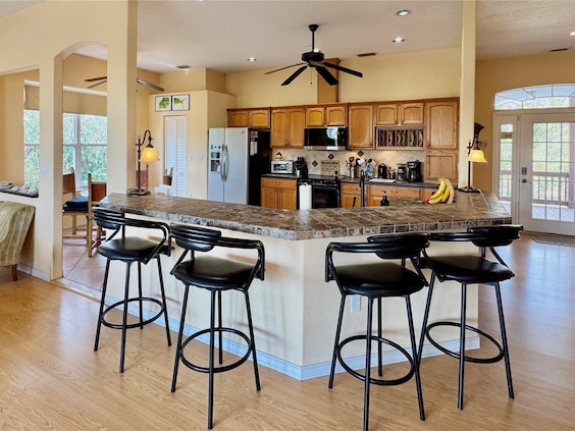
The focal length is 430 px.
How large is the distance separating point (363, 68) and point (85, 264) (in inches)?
203

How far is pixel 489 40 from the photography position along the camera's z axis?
5821 mm

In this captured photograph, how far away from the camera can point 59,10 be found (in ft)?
14.3

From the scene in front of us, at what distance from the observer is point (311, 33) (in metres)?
5.67

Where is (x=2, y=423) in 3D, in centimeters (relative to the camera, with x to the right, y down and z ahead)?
(-138, 101, 212)

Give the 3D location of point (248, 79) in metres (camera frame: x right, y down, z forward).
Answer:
(-0.76, -2.62, 8.39)

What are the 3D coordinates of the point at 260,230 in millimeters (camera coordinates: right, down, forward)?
(-147, 83, 2358)

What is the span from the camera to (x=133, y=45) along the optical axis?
12.4 feet

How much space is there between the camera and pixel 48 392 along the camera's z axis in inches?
93.9

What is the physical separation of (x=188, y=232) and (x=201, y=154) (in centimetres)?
604

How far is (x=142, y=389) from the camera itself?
95.3 inches

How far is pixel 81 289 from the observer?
4.20m

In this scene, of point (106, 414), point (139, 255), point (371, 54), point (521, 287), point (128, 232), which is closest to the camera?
point (106, 414)

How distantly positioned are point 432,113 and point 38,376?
19.2 ft

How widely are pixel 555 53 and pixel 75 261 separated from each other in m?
7.48

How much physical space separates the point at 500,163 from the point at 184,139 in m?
5.71

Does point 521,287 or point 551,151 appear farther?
point 551,151

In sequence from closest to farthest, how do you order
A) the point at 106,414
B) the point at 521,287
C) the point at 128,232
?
the point at 106,414
the point at 128,232
the point at 521,287

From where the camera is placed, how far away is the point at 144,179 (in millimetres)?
6625

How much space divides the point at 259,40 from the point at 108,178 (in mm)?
3201

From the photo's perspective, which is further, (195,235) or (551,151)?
(551,151)

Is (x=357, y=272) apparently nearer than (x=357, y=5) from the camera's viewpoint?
Yes

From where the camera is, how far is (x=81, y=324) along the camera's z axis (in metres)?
3.35
